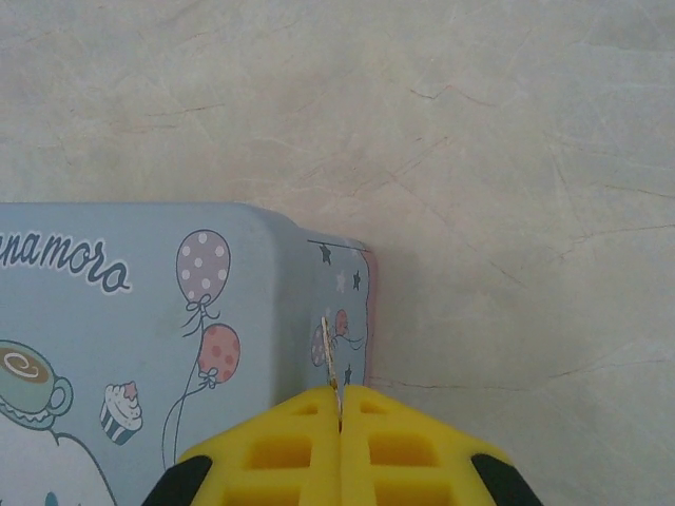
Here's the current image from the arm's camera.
I want the one farther from the camera, point column 571, row 259 or the thin metal key at column 328, row 350.
point column 571, row 259
How far away from the viewer does point column 296, row 32 sit?
177 mm
More than 260 mm between the camera and point column 370, row 273?
no
